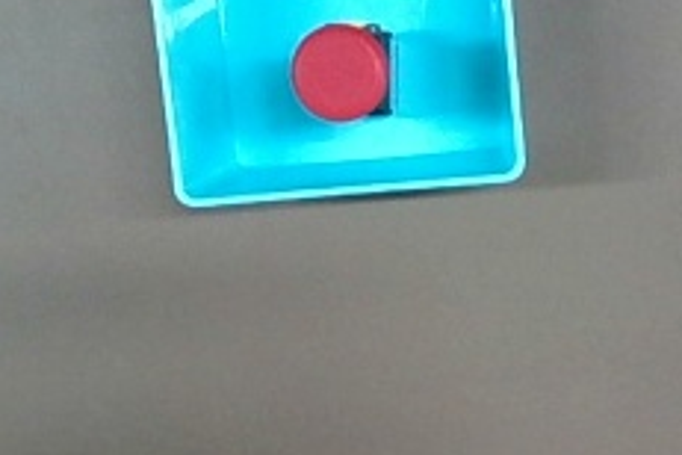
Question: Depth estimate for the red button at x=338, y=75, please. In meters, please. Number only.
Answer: 0.450

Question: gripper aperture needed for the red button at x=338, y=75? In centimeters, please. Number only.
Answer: 3.8

